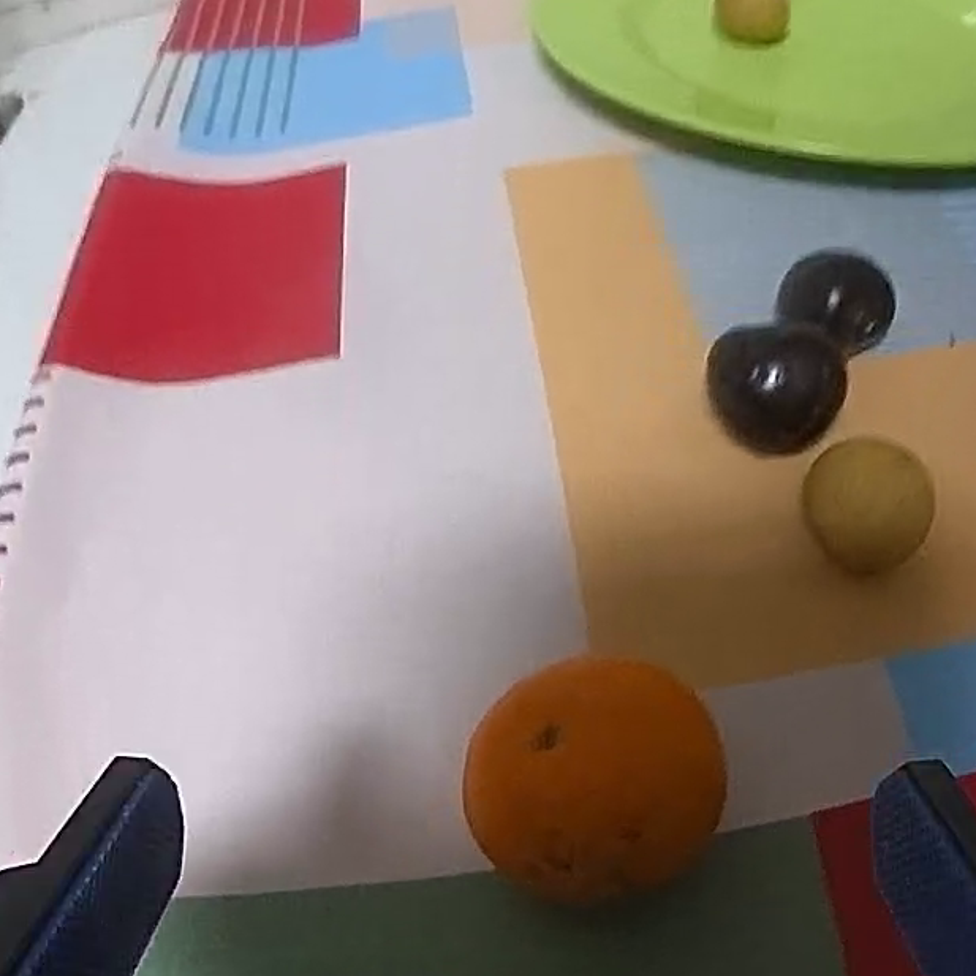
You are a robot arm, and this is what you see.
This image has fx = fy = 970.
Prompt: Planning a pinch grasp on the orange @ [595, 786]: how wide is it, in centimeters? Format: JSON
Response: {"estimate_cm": 4.0}

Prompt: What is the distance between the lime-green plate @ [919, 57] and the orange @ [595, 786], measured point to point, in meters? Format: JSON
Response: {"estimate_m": 0.307}

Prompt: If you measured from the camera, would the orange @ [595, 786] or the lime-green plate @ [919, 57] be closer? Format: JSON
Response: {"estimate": "orange"}

